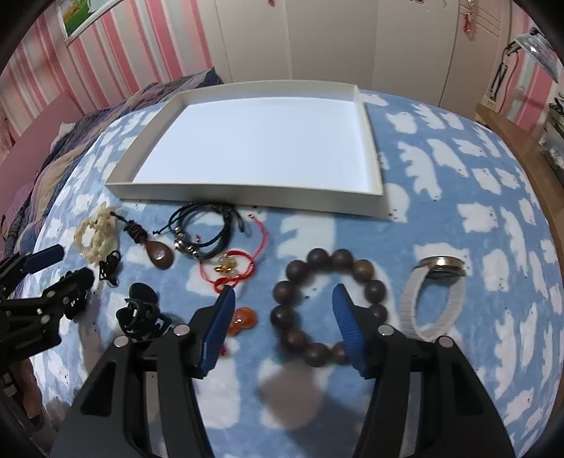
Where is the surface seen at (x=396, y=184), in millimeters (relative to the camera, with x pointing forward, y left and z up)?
(219, -130, 54)

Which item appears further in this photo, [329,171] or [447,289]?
[329,171]

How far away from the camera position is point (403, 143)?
253 millimetres

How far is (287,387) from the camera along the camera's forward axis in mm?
133

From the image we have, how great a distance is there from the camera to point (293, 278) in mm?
166

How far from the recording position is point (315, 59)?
77.9 cm

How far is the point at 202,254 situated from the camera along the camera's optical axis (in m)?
0.180

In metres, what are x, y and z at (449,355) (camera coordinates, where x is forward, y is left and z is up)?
(0.049, -0.058, -0.043)

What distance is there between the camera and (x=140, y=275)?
186 mm

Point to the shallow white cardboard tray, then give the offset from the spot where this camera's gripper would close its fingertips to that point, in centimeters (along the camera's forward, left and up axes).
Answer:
(247, 192), offset (6.5, 3.3, 7.2)

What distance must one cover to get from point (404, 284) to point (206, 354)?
0.548 feet

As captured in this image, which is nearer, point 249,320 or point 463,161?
point 249,320

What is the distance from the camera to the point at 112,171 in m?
0.224

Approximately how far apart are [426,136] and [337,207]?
0.221m

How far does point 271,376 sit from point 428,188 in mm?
255

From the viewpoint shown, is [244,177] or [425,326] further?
[244,177]

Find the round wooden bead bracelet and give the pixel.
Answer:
[328, 303]

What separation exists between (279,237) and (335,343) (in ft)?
0.340

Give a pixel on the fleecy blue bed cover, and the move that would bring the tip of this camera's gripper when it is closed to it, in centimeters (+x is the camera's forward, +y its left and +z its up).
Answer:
(441, 197), offset (7.7, -18.8, 7.8)

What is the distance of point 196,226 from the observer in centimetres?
21.0
